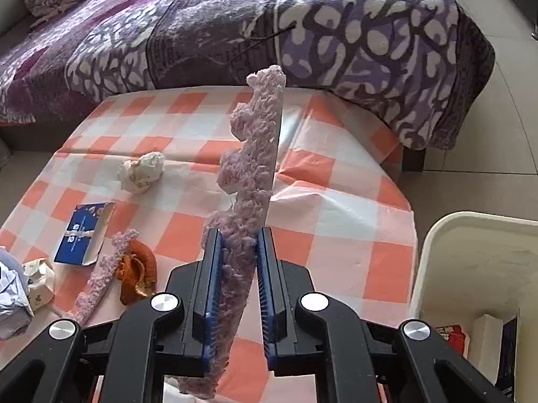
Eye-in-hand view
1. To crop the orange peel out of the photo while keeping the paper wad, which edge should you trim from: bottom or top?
Bottom
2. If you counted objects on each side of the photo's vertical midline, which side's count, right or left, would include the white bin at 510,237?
Right
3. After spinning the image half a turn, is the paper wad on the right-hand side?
Yes
